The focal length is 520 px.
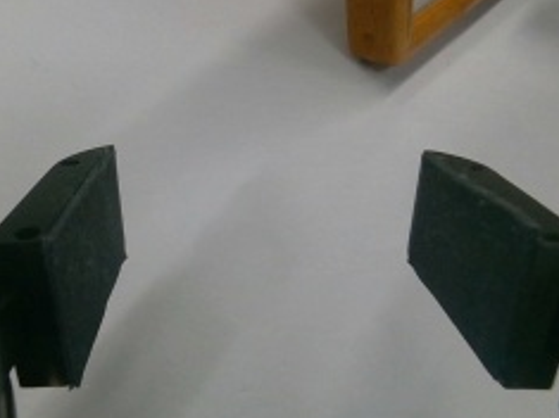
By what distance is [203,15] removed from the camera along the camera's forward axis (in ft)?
0.65

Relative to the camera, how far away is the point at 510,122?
8.04 inches

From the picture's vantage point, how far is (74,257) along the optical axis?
0.08 metres

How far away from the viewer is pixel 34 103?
0.517 feet

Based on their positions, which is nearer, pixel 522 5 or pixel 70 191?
pixel 70 191

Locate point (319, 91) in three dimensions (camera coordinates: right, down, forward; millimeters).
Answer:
(14, -43, 190)

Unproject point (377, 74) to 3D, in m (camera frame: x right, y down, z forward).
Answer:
(0.037, -0.052, 0.202)

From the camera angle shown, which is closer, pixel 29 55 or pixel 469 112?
pixel 29 55

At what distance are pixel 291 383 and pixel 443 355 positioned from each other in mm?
45

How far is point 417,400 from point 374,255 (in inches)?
1.65

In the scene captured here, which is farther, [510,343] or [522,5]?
[522,5]

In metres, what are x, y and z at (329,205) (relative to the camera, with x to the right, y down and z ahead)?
(0.015, -0.001, 0.164)

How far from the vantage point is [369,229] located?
16.3 centimetres

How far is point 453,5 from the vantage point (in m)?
0.21

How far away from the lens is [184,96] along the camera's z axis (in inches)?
6.84

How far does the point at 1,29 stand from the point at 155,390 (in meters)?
0.13

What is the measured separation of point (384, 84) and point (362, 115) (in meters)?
0.02

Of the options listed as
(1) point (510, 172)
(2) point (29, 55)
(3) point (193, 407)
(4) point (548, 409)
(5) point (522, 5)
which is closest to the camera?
(3) point (193, 407)

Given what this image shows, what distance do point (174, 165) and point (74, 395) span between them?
0.07 meters

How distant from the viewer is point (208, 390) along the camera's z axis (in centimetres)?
12.6

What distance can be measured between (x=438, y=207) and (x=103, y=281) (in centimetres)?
6.4

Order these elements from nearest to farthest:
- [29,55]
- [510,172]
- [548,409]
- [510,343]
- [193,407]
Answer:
[510,343] < [193,407] < [548,409] < [29,55] < [510,172]

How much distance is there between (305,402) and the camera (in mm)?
131
